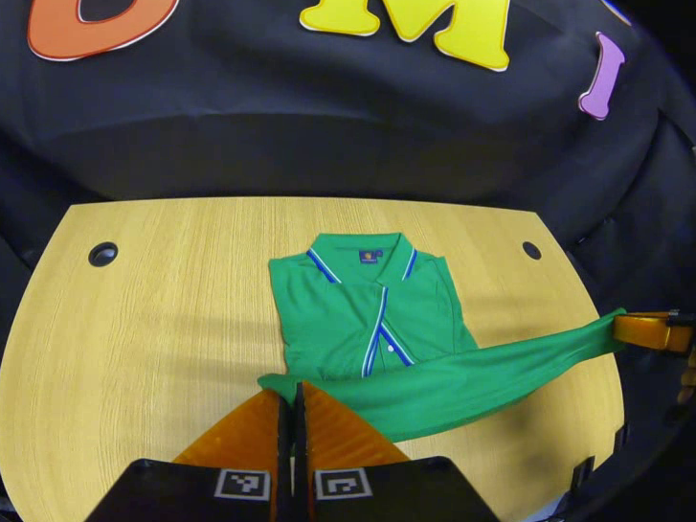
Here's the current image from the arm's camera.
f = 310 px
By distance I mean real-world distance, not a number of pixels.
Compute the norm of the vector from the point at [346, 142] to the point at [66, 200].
~0.551 m
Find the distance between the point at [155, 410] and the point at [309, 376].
~0.200 m
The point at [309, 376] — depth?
~0.343 m
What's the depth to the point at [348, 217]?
~0.546 m
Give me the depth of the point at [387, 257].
~0.494 m
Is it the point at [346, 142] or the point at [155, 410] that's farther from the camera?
the point at [346, 142]
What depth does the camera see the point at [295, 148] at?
~0.466 m
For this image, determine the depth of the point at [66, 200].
~0.396 m
